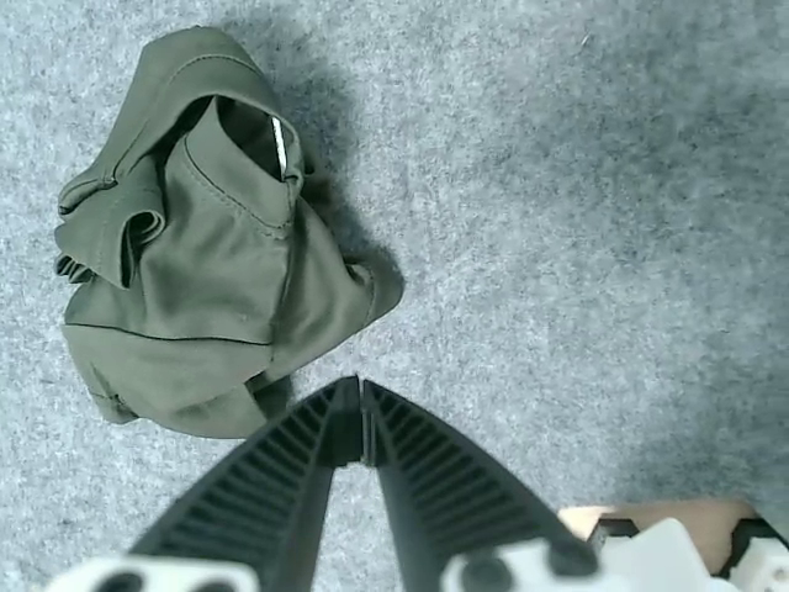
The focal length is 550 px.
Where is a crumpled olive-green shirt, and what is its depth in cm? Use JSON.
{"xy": [204, 253], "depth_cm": 22.2}
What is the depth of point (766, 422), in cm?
22.2
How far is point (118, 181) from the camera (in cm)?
23.2
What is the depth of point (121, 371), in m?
0.242
